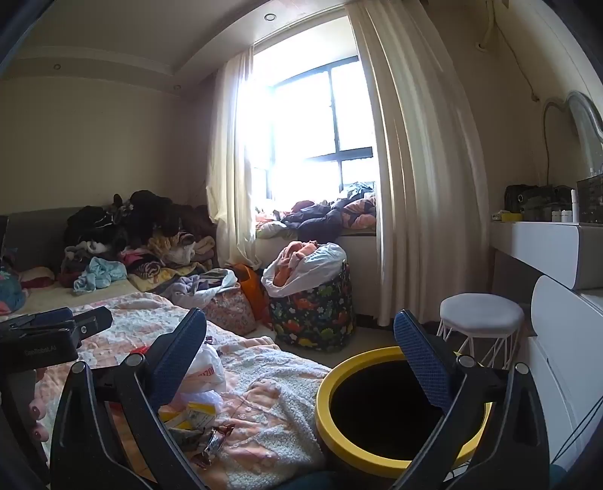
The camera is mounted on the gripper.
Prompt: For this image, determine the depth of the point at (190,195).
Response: I'd say 2528 mm.

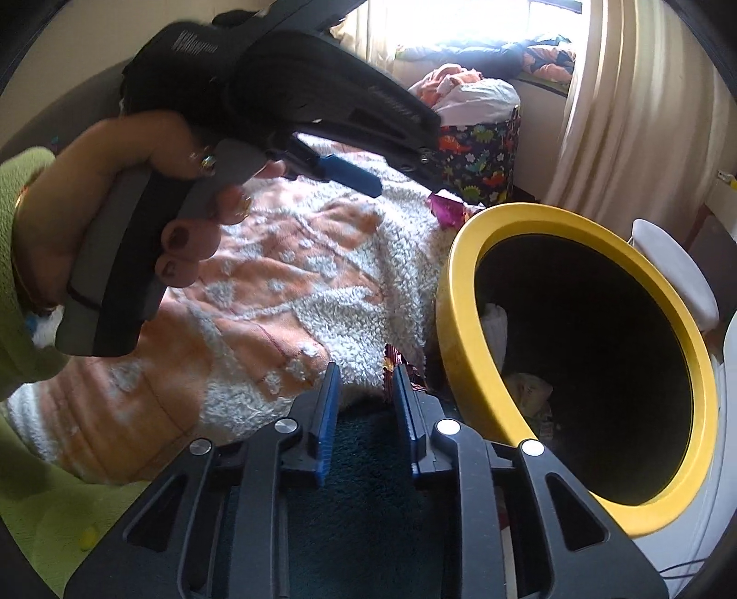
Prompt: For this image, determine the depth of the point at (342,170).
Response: I'd say 172 mm.

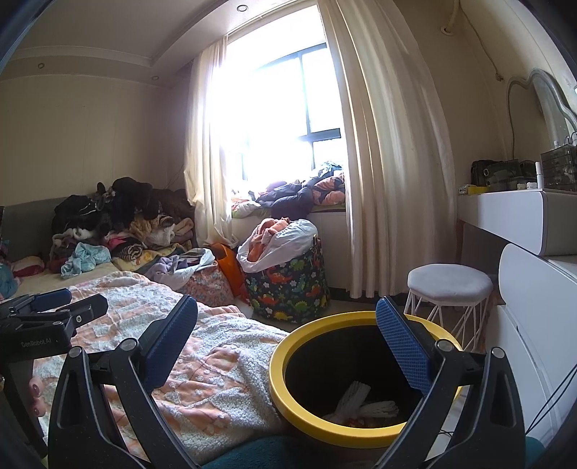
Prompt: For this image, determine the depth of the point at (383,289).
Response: I'd say 1249 mm.

